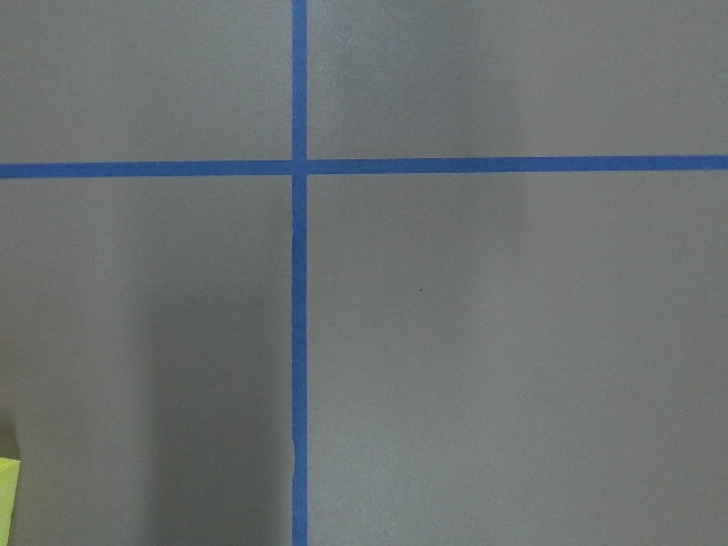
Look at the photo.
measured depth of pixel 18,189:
13.9 inches
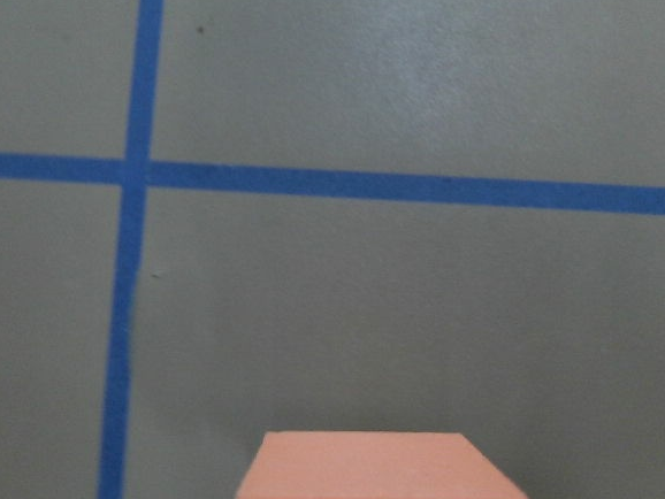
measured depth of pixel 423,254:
7.7 inches
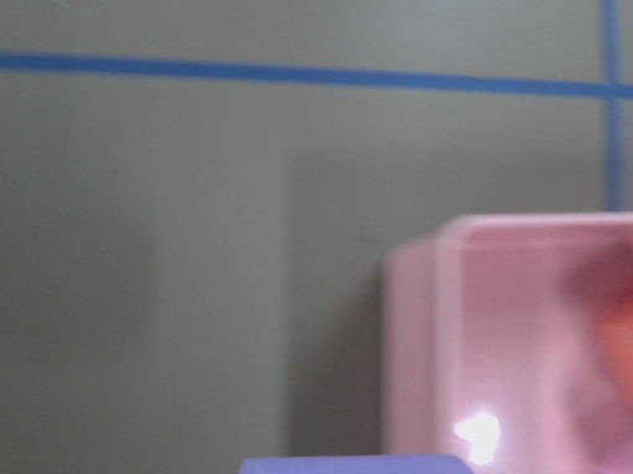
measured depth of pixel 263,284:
13.0 inches
